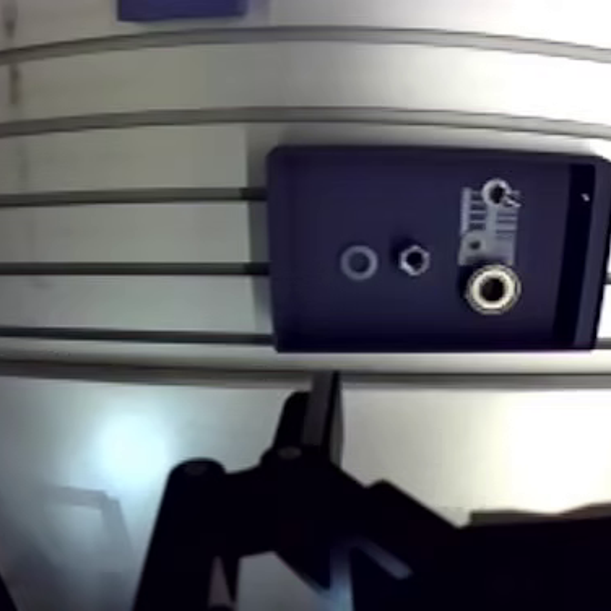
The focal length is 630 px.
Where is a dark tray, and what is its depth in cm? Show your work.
Position in the image: (382, 200)
Opposite edges: (270, 249), (606, 249)
Size in pixels = 606 - 270 = 336 px
Real size ≈ 20.7 cm
Depth = focal length · real size / size in pixels = 630 · 20.7 / 336 = 38.8 cm
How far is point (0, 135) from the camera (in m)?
0.354
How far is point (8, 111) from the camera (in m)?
0.346
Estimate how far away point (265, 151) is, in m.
0.369
